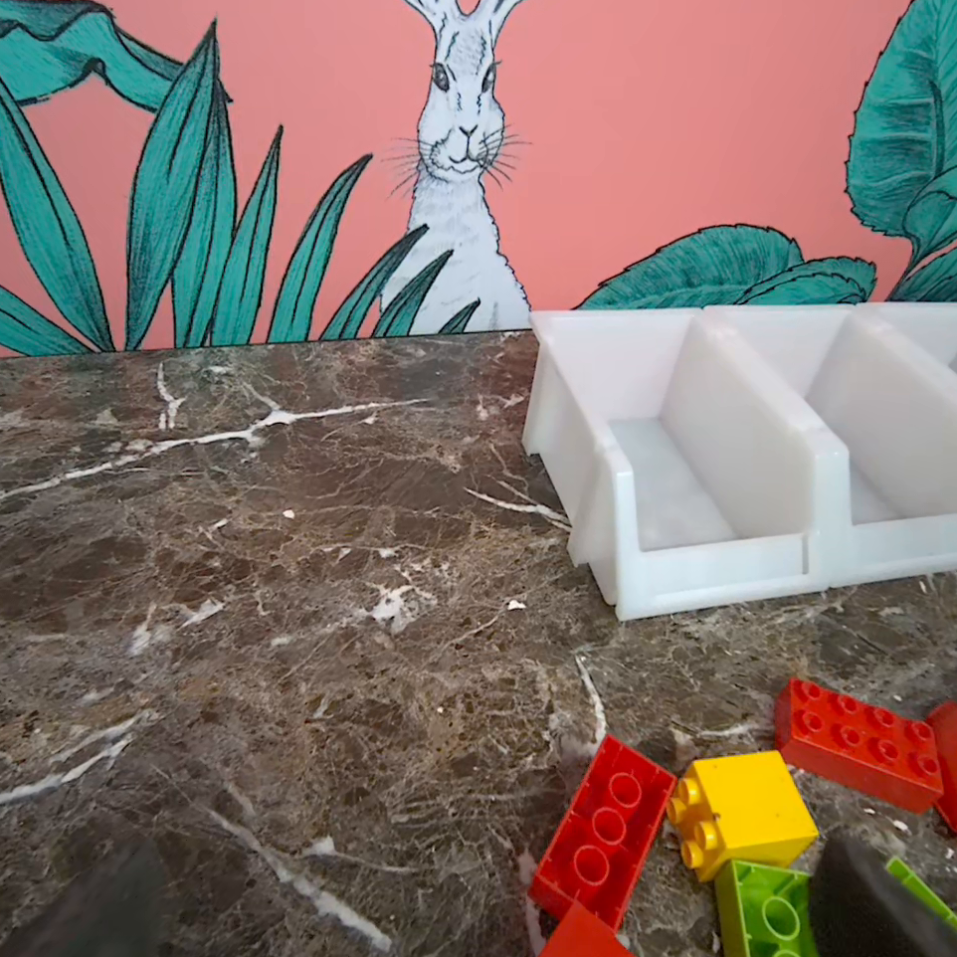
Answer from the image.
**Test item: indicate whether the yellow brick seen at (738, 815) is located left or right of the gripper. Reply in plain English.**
Relative to the end effector, the yellow brick seen at (738, 815) falls on the right.

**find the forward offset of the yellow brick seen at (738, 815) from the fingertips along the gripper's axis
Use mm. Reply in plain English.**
Counting only the direction the gripper points, the yellow brick seen at (738, 815) is ahead of the jaw tips by 114 mm.

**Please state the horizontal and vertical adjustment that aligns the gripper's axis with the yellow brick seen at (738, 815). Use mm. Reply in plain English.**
To center the yellow brick seen at (738, 815) on the tool axis, the gripper moves 99 mm right and 129 mm down.

